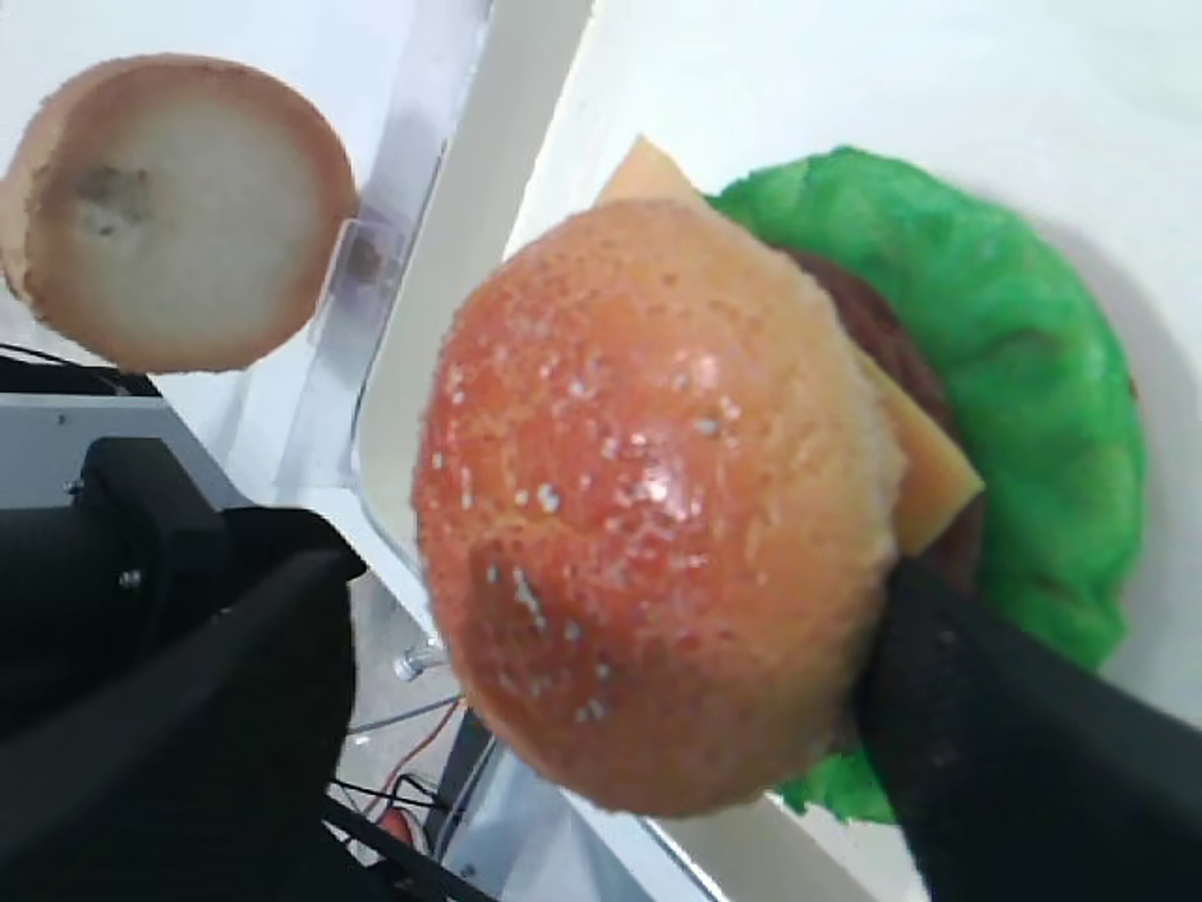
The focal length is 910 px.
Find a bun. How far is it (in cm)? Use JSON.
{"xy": [177, 198], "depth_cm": 25.3}
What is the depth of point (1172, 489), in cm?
15.4
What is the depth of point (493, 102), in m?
0.245
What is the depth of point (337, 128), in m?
0.318
